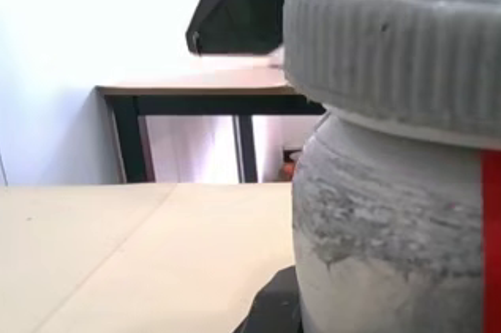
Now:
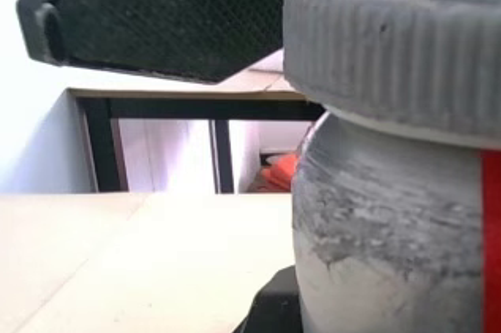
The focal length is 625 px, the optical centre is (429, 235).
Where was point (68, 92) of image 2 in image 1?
[97, 90]
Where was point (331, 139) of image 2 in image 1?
on the gripper
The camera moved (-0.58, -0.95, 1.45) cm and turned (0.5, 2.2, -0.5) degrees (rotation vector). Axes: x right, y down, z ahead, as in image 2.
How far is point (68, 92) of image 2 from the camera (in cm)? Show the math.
Match in image 1: (97, 90)
Lens distortion: too large to triangulate
Depth by eye: about 111.9 cm
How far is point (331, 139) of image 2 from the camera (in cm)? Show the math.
Match in image 1: it moves with the camera, so can't triangulate
Depth by eye: about 6.1 cm
